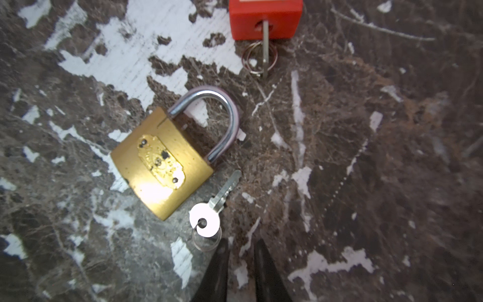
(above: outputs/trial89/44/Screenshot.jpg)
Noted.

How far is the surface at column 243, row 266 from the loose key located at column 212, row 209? approx. 4.0 centimeters
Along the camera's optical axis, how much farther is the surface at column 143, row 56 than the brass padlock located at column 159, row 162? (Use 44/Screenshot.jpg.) approx. 2.1 centimeters
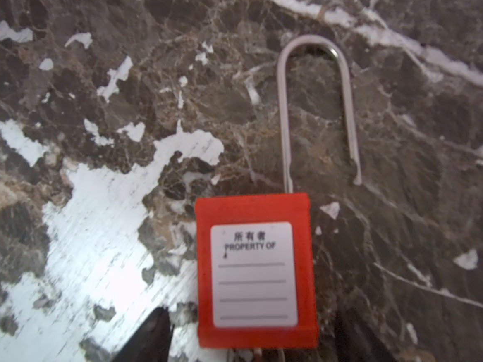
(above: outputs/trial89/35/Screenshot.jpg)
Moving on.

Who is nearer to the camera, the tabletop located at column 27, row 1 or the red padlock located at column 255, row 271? the red padlock
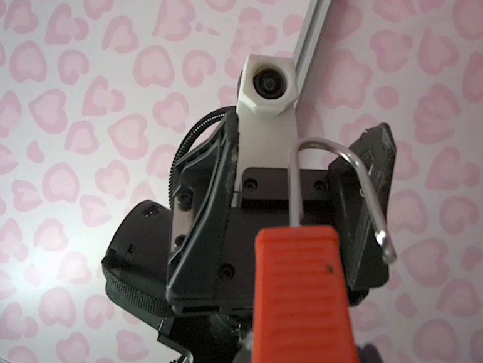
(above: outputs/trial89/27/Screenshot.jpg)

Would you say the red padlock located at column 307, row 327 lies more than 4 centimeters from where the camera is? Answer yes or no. yes
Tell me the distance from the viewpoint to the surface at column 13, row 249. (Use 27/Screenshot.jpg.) approx. 83.5 centimeters
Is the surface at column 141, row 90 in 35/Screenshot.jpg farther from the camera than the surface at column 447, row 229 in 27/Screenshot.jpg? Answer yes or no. no
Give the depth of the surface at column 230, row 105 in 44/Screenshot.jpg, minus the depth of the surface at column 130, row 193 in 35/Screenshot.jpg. -2.4 centimeters
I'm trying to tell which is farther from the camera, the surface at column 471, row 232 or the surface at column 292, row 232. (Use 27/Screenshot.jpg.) the surface at column 471, row 232
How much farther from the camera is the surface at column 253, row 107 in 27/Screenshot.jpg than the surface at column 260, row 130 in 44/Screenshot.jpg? 15.2 centimeters
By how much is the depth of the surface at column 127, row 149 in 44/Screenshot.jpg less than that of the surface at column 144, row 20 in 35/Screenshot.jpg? 2.7 centimeters
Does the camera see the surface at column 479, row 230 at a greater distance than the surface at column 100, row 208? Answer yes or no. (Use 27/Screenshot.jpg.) no
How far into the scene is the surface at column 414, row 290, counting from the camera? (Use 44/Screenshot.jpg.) approx. 10.1 centimeters
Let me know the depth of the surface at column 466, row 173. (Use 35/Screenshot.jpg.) approx. 10.4 centimeters
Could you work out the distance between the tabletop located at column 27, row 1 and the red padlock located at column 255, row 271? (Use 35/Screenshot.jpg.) approx. 15.3 centimeters
